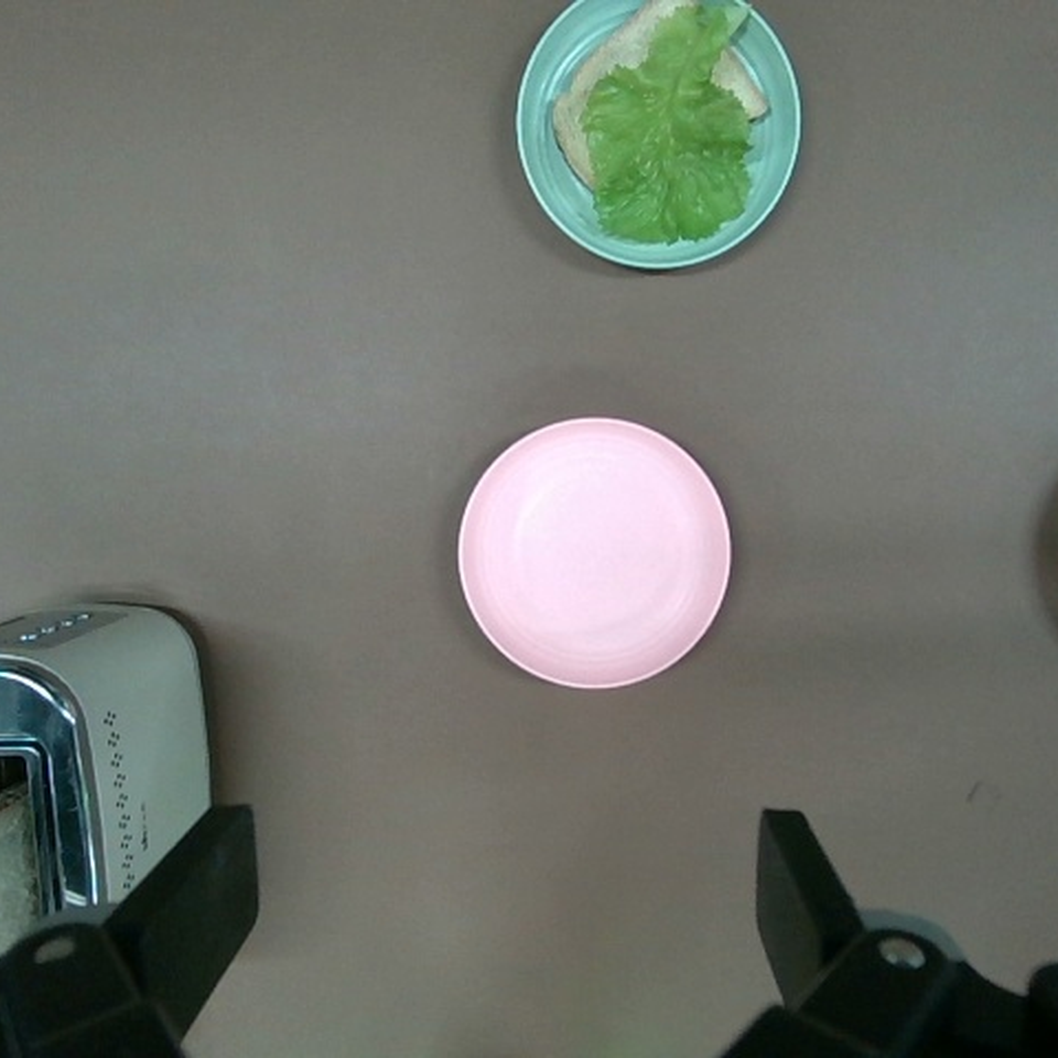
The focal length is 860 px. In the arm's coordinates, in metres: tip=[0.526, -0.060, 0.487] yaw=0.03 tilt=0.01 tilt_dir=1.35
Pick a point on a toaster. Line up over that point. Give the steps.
Toaster: pixel (65, 706)
Going straight down, the gripper lands at: (546, 571)
Error right in the picture ~ -0.279 m
Error up in the picture ~ -0.055 m
Picture right, in the arm's axes = (cos(yaw), sin(yaw)) = (cos(0.03), sin(0.03)) = (1.000, 0.030)
Picture up, in the arm's axes = (-sin(yaw), cos(yaw)) = (-0.030, 1.000)
Move = error right * picture right + error up * picture up = -0.279 * (1.000, 0.030) + (-0.055) * (-0.030, 1.000) = (-0.277, -0.063) m
New position = tip + move = (0.526, -0.060) + (-0.277, -0.063) = (0.249, -0.123) m
Length of the move = sqrt((-0.277)**2 + (-0.063)**2) = 0.284 m
Lined up already (within 0.02 m)? 0.284 >= 0.02, so no
